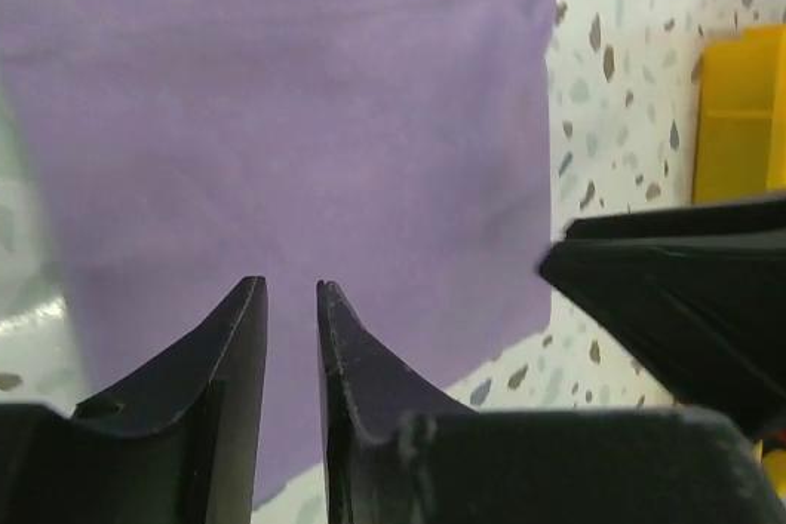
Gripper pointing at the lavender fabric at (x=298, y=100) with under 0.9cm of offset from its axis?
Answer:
no
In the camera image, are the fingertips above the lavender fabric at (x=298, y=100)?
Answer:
No.
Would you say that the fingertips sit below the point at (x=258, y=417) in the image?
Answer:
No.
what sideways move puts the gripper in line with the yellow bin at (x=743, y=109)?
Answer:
It comes to 29.8cm to the right.
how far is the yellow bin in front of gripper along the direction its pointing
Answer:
About 22.1cm along the axis.
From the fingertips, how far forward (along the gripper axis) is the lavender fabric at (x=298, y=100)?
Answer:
Something like 10.1cm.
